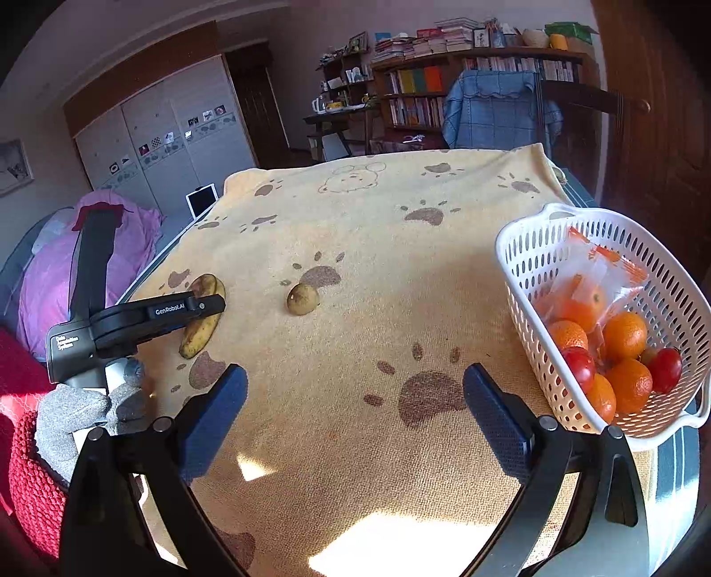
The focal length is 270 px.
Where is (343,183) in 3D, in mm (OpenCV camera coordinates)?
(-14, -179, 430)

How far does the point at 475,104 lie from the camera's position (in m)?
1.00

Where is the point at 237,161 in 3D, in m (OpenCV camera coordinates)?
(-1.580, -1.790, 3.233)

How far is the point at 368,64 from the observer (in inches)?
73.76

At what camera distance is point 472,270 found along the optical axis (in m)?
0.23

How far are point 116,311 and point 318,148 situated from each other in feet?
11.05

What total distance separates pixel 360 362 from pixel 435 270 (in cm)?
11.1

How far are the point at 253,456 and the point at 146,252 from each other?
1.81 m

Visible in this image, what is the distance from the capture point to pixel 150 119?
7.511ft

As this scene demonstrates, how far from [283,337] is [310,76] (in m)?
4.04

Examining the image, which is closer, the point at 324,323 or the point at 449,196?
the point at 324,323

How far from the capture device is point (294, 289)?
9.16 inches

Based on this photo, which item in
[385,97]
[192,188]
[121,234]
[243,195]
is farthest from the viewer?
[192,188]

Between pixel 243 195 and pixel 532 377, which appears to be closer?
pixel 532 377

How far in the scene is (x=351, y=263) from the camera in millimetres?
277

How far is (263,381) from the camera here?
0.649 feet

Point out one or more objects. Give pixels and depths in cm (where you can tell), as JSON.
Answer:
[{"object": "banana", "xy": [202, 331], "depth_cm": 23.2}, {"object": "white basket", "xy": [525, 249], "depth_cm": 16.4}, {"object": "plastic bag", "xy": [596, 275]}]

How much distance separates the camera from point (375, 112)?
1.88 m
